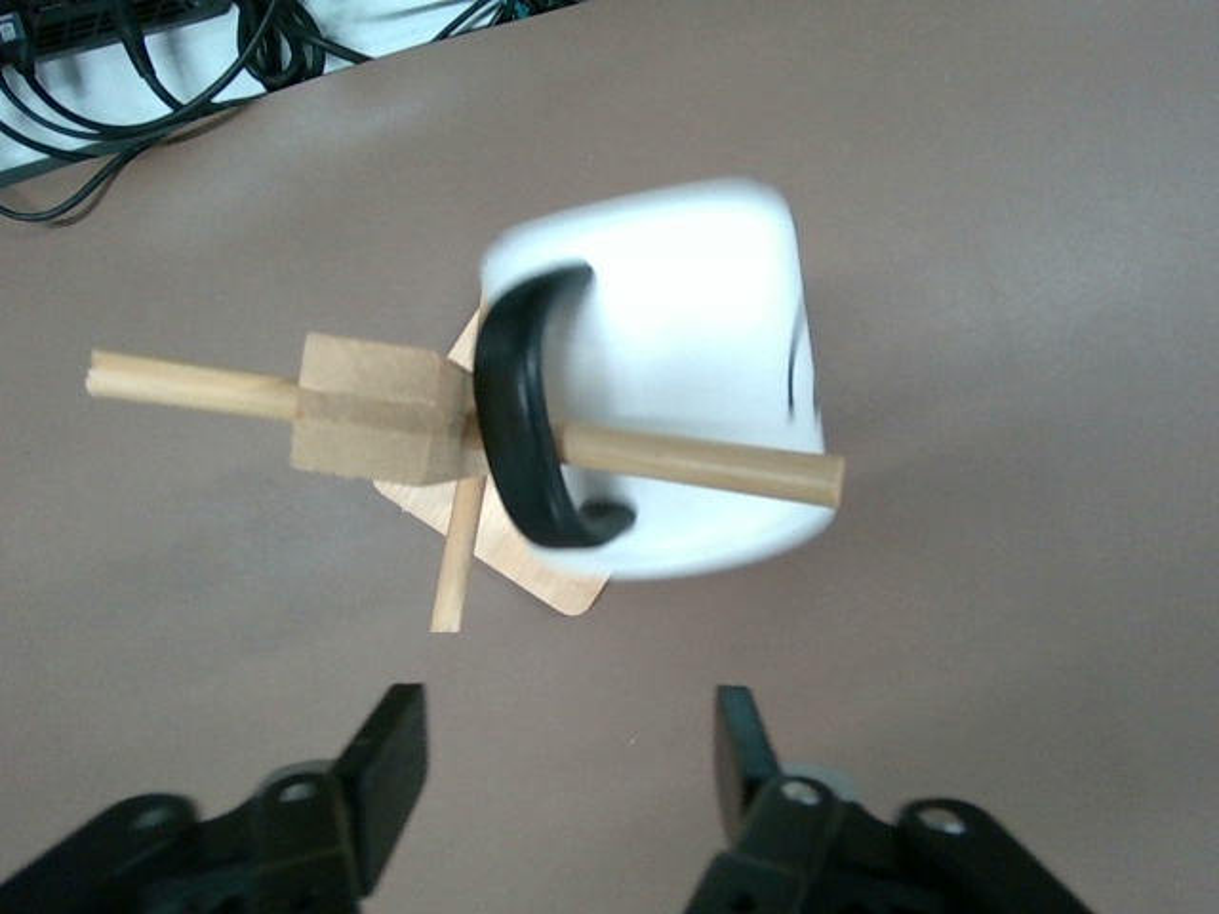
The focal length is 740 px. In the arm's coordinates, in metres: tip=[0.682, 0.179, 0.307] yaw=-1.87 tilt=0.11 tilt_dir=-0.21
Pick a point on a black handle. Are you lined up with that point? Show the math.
Black handle: pixel (515, 419)
Where the gripper would land: (605, 574)
Error right in the picture ≈ -0.009 m
Error up in the picture ≈ 0.072 m
Picture right, in the arm's axes = (cos(yaw), sin(yaw)) = (cos(-1.87), sin(-1.87)) = (-0.295, -0.956)
Picture up, in the arm's axes = (-sin(yaw), cos(yaw)) = (0.956, -0.295)
Move = error right · picture right + error up · picture up = -0.009 · (-0.295, -0.956) + 0.072 · (0.956, -0.295) = (0.071, -0.013) m
New position = tip + move = (0.682, 0.179) + (0.071, -0.013) = (0.753, 0.166) m
Distance to move = √(0.071² + (-0.013)²) = 0.072 m
Lined up (within 0.02 m)? 0.072 ≥ 0.02, so no
